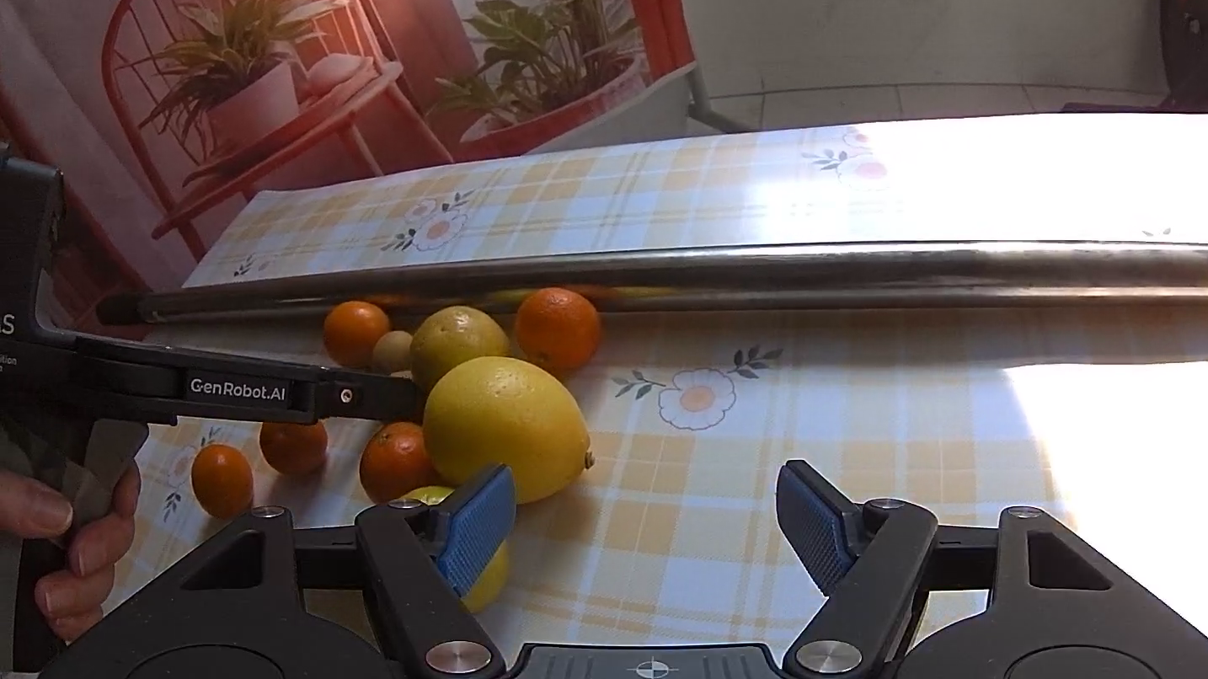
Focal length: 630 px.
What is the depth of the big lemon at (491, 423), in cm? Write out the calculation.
Physical span ≈ 6.2 cm
Edges: (425, 405), (588, 450)
Span in the image = √((588 - 425)² + (450 - 405)²) = 169 px
Distance from the camera = focal length · physical span / span in the image = 630 · 6.2 / 169 = 23.1 cm
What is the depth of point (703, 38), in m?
1.233
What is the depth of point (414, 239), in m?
0.393
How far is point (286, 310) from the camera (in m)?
0.354
